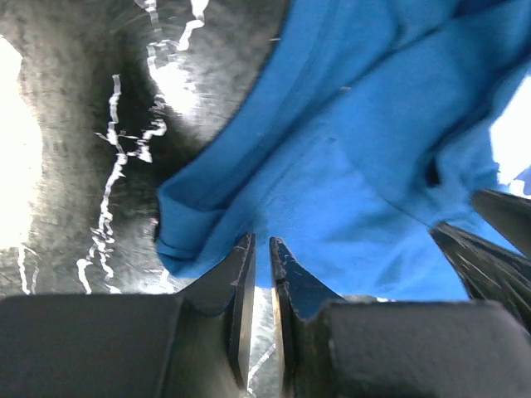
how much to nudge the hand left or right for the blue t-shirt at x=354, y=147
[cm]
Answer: Right by 4.6cm.
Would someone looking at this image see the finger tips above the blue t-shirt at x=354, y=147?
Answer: No.
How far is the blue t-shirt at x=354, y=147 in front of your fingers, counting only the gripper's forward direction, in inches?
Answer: 1.8in.
